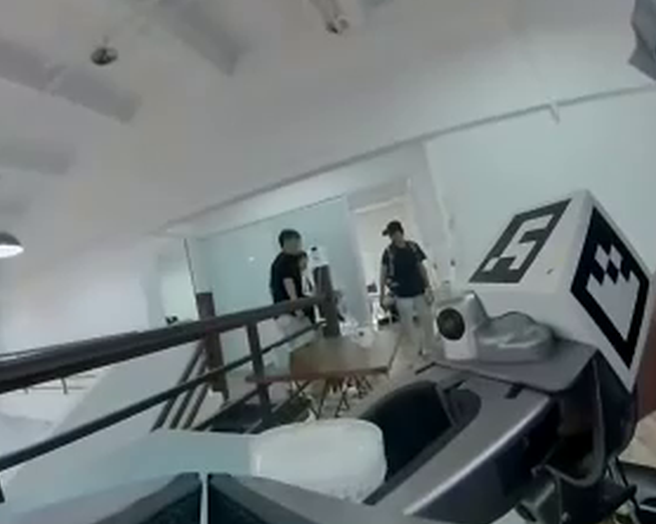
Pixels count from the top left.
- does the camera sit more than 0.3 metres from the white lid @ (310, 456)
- no
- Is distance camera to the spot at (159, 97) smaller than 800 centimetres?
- yes
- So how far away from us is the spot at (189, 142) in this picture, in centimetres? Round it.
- approximately 382 centimetres
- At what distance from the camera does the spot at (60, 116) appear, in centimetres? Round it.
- approximately 332 centimetres
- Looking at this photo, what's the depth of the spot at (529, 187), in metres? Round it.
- approximately 3.73 metres
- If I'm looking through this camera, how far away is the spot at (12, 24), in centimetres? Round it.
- approximately 201 centimetres
